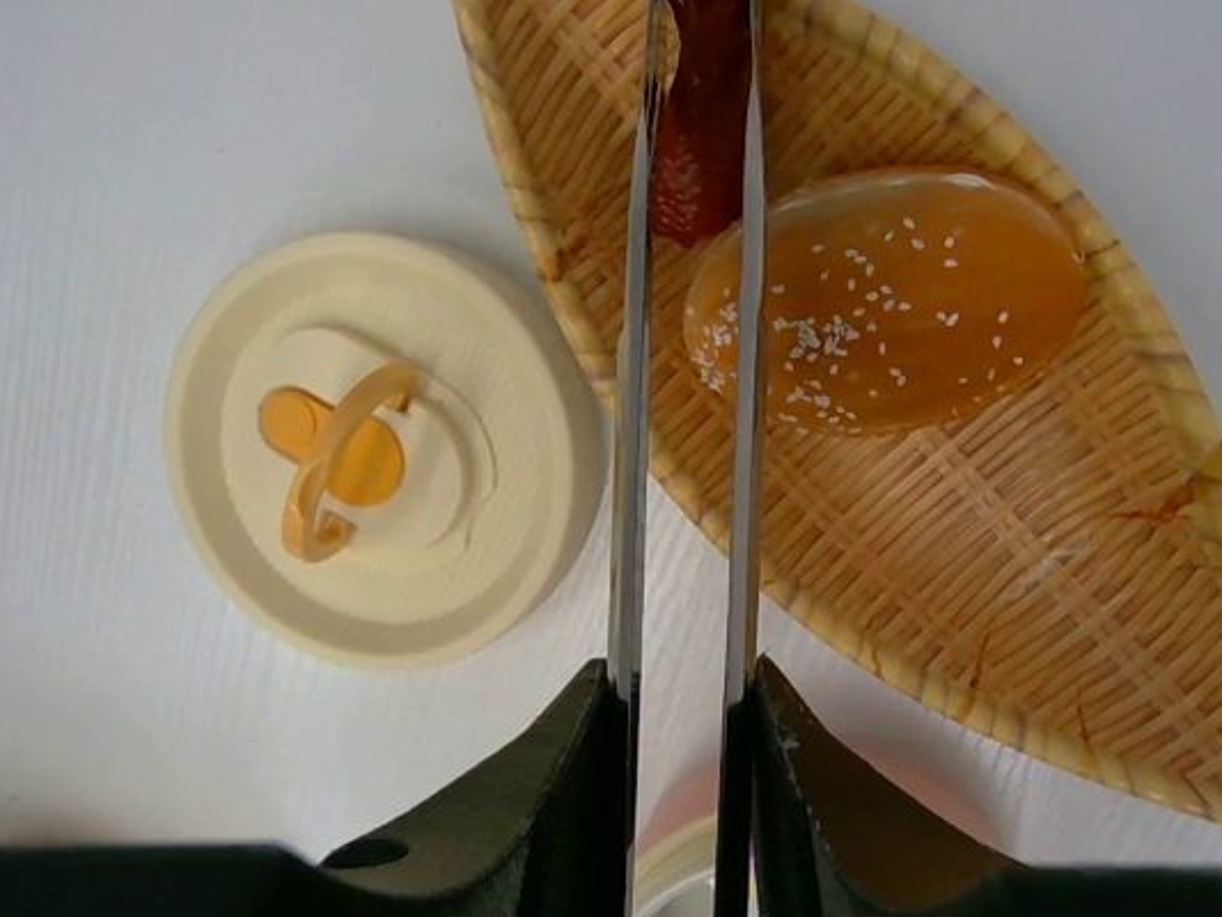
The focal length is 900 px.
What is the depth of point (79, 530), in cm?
26.9
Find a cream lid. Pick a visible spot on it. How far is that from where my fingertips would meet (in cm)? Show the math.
Where the fingertips would meet: at (678, 670), depth ~ 14.9 cm
Cream lid: at (388, 471), depth ~ 23.1 cm
Forward = object depth - fingertip depth = 23.1 - 14.9 = 8.2 cm
Right of the fingertips ~ -7.7 cm
Down from the fingertips ~ -4.0 cm
Distance = sqrt(forward**2 + right**2 + down**2) = sqrt(8.2**2 + (-7.7)**2 + (-4.0)**2) = 11.9 cm
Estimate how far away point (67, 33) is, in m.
0.236
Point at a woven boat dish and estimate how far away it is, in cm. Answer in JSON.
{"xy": [1039, 565], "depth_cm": 22.2}
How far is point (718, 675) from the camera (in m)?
0.248
